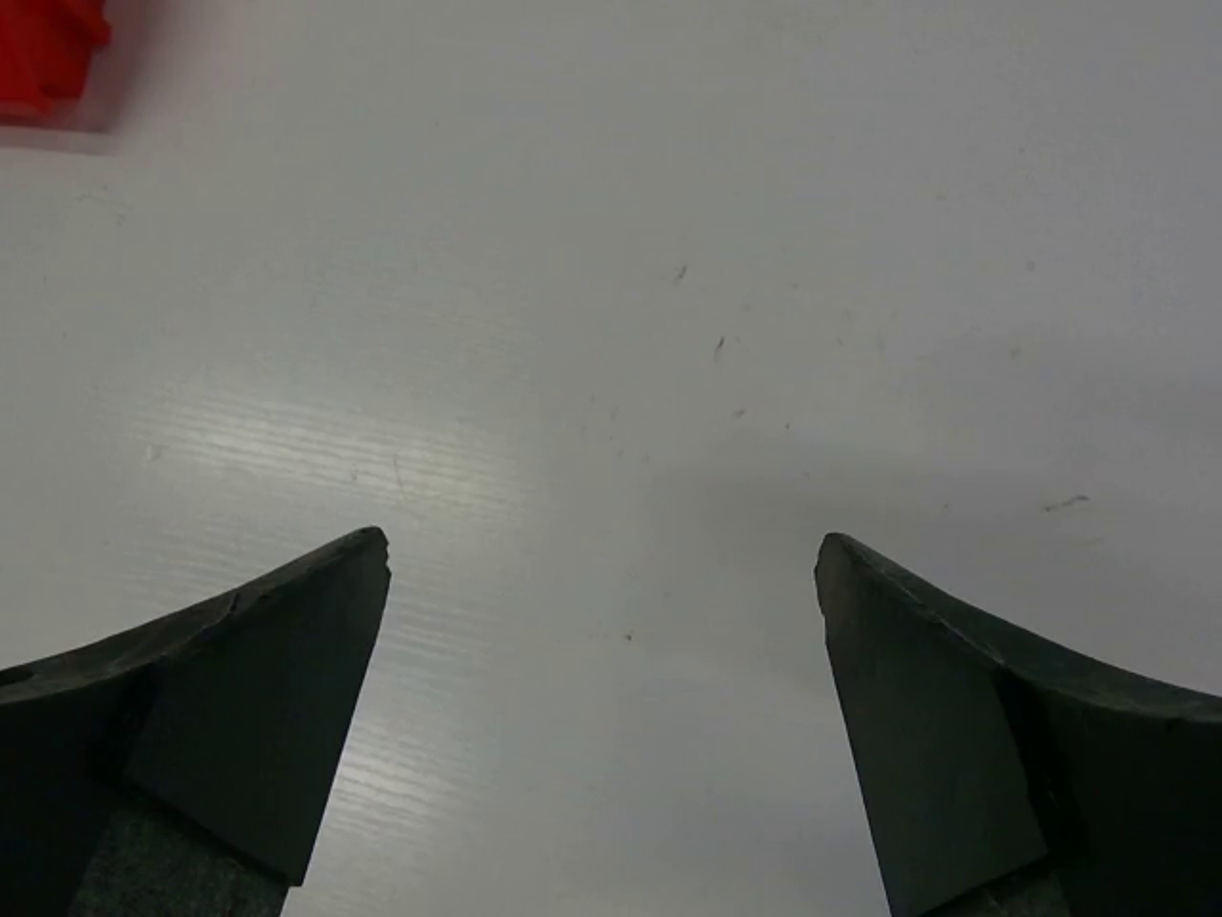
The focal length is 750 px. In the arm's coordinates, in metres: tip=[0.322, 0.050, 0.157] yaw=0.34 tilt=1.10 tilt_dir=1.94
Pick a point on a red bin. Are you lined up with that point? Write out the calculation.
Red bin: at (46, 58)
Going straight down, the gripper lands at: (635, 586)
Offset right in the picture ≈ -0.259 m
Offset up in the picture ≈ 0.228 m
Picture right, in the arm's axes = (cos(yaw), sin(yaw)) = (cos(0.34), sin(0.34)) = (0.943, 0.333)
Picture up, in the arm's axes = (-sin(yaw), cos(yaw)) = (-0.333, 0.943)
Move = offset right * picture right + offset up * picture up = -0.259 * (0.943, 0.333) + 0.228 * (-0.333, 0.943) = (-0.320, 0.129) m
Goal = tip + move = (0.322, 0.050) + (-0.320, 0.129) = (0.002, 0.179) m
Length of the move = sqrt((-0.320)^2 + 0.129^2) = 0.345 m
Lined up (within 0.02 m)? 0.345 >= 0.02, so no
